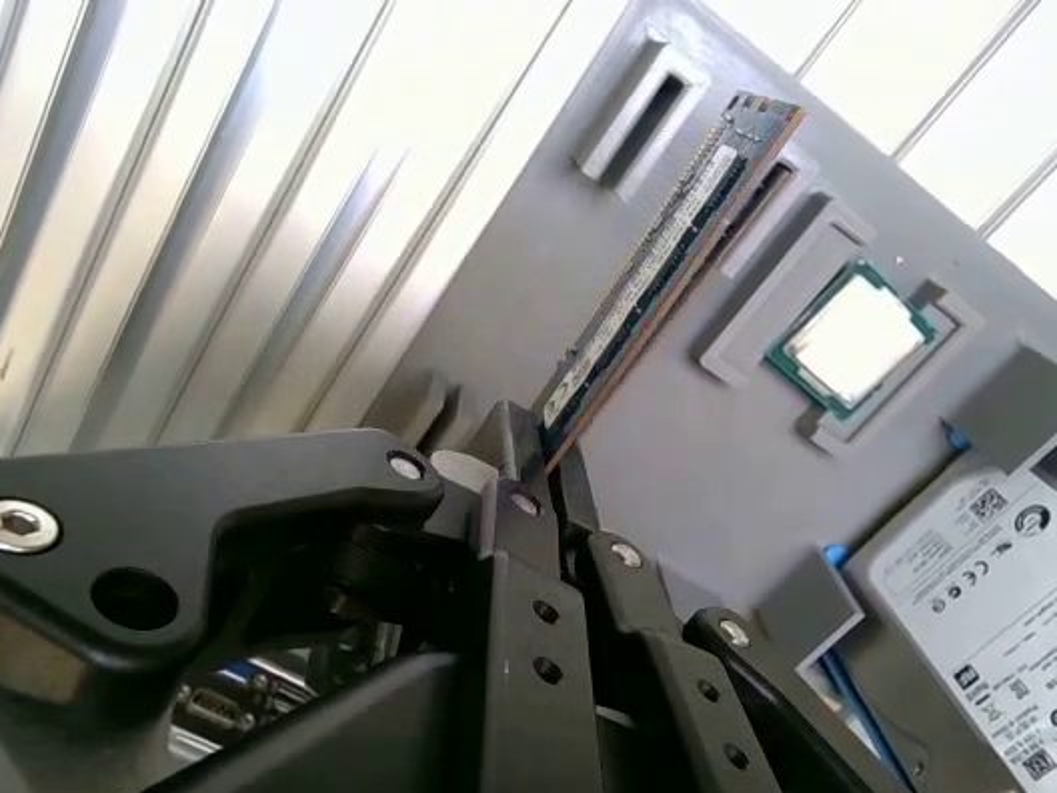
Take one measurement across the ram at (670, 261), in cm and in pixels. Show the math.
True size ≈ 6.8 cm
Edges: (543, 457), (774, 101)
Size in the image = √((774 - 543)² + (457 - 101)²) = 424 px
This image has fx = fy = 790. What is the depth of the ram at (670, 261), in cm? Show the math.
Distance = focal length × true size / size in the image = 790 × 6.8 / 424 = 12.7 cm
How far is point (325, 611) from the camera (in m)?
0.105
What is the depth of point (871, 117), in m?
0.220
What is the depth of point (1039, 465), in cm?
23.4
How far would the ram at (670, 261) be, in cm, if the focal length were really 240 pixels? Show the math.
Distance = focal length × true size / size in the image = 240 × 6.8 / 424 = 3.8 cm
